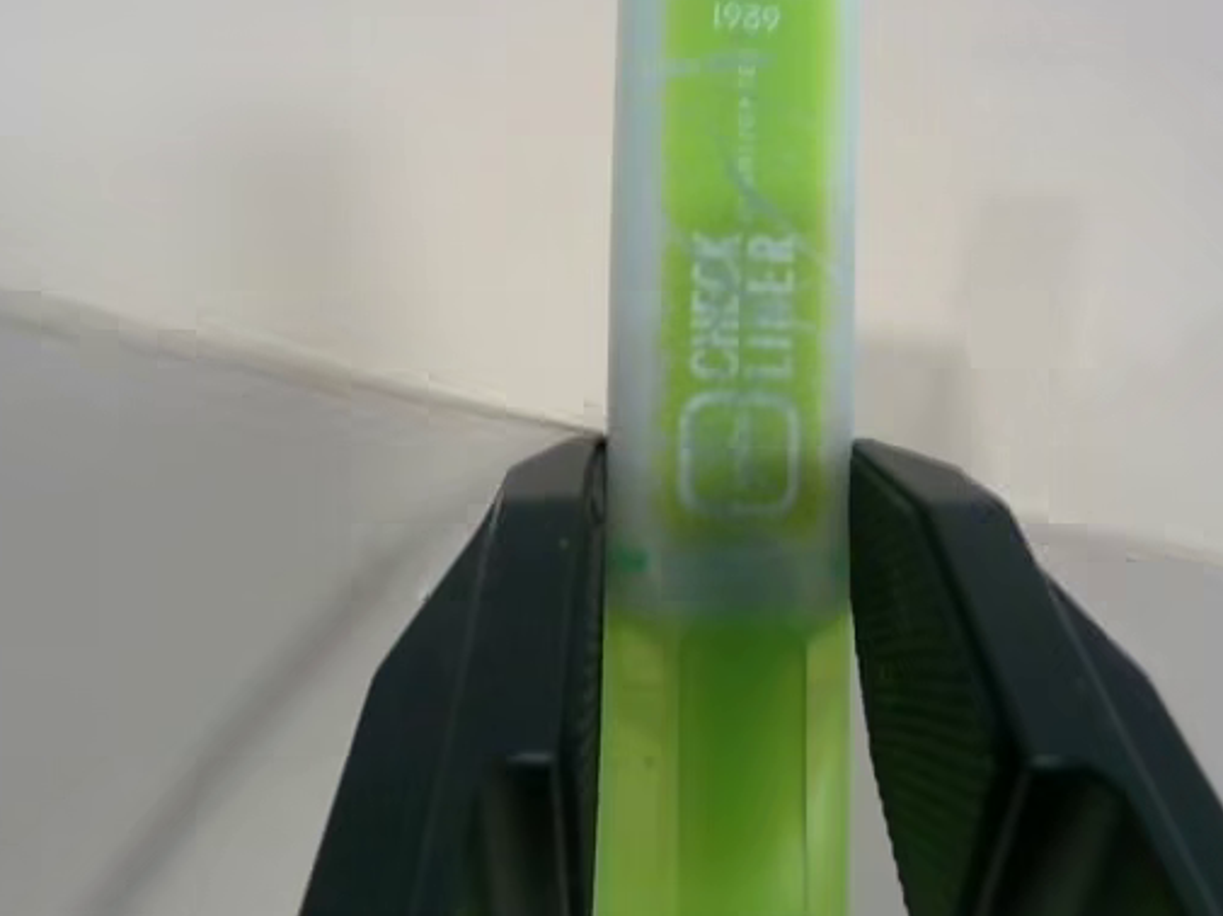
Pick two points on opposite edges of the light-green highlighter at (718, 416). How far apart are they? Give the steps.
Actual size: about 2.2 cm
Endpoints: (608, 413), (848, 420)
Size in pixels = sqrt((848 - 608)^2 + (420 - 413)^2) = 240 px
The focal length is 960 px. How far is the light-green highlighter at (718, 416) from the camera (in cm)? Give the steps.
Distance from the camera = focal length * actual size / size in pixels = 960 * 2.2 / 240 = 8.8 cm
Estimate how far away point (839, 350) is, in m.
0.09
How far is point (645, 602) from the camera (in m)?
0.09
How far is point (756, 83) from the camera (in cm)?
9.1
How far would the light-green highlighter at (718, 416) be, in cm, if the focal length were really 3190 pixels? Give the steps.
Distance from the camera = focal length * actual size / size in pixels = 3190 * 2.2 / 240 = 29.2 cm
